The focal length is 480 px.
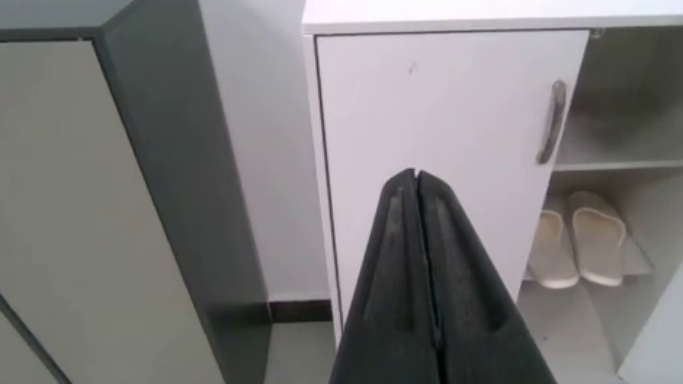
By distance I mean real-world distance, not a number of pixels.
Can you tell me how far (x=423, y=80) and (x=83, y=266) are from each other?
0.473 metres

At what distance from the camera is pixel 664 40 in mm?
668

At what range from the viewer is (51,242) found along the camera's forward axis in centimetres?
59.0

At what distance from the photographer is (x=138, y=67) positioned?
49.9 centimetres

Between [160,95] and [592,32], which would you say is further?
[160,95]

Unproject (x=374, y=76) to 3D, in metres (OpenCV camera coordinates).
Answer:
(0.030, -0.105, 0.441)

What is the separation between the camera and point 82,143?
0.499 meters

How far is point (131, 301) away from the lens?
656 millimetres

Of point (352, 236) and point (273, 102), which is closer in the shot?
point (352, 236)

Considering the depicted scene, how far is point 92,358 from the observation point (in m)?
0.751

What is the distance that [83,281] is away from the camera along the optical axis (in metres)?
0.633

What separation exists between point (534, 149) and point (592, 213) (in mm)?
363

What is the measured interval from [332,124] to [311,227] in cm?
49.7

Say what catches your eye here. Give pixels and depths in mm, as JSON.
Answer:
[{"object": "white slippers", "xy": [586, 236], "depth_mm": 760}]

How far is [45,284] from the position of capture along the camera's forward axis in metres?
0.641

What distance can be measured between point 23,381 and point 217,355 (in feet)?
1.083

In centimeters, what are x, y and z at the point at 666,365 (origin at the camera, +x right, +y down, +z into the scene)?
(50.7, 27.1, 70.6)

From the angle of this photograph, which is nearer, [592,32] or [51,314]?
[592,32]
